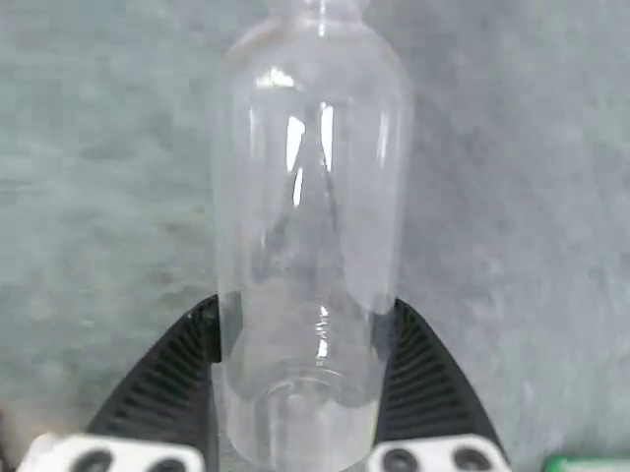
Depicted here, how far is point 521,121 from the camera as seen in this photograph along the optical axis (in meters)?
0.220

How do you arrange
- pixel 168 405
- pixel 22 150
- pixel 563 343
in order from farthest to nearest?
1. pixel 563 343
2. pixel 22 150
3. pixel 168 405

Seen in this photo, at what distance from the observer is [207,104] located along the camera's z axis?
7.32 inches

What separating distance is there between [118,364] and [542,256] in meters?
0.215

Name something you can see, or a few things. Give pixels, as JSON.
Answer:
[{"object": "bottle", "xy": [310, 215]}]

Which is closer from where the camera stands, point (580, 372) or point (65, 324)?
point (65, 324)

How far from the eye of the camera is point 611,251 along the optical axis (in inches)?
9.70

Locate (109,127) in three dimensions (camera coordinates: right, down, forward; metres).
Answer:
(-0.086, -0.044, 0.179)

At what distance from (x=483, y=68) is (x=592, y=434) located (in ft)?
0.733

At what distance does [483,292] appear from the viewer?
9.16 inches

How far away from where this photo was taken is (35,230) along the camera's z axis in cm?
17.8

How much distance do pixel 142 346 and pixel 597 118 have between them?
0.817ft

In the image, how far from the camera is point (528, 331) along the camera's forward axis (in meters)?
0.244

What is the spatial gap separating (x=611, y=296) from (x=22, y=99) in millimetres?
303

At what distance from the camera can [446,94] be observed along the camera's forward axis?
20.9cm

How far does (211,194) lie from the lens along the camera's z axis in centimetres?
19.1

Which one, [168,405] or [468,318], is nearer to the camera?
[168,405]

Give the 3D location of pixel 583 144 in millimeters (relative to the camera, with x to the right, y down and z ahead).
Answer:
(134, -48, 231)
